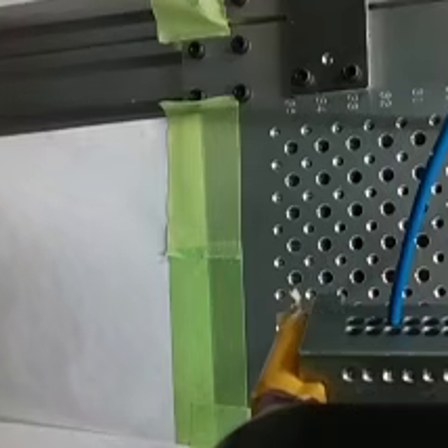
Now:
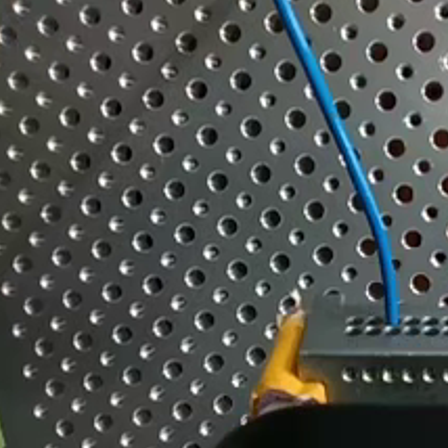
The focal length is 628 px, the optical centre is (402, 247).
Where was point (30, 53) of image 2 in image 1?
[336, 193]
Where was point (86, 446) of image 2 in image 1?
out of view
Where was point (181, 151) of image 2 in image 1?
[434, 282]
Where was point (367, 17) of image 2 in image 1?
out of view
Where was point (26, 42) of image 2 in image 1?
[335, 186]
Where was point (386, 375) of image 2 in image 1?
moved
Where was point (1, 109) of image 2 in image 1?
[305, 229]
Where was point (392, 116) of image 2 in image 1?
out of view
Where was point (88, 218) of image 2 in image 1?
hidden
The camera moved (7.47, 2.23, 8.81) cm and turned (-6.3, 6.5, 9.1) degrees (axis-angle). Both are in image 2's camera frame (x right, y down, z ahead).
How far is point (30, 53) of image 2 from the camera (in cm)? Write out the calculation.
Same point in image 1: (336, 193)
Lens distortion: small
Corrected for the turn = (336, 193) rotated by (6.3, -6.5, -9.1) degrees = (248, 138)
Shift in x = 248 − 30 = 218 px
Pixels from centre = 248 − 402 = -154 px
Depth = (focal length × move right − pixels from centre × move ahead) / shift = (628 × 7.47 − (-154) × 8.81) / 218 = (4691.16 − (-1356.74)) / 218 = 6047.9 / 218 = 27.7 cm
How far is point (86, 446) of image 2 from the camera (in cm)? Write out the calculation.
Same point in image 1: out of view, so can't triangulate
Depth ≈ 30.4 cm
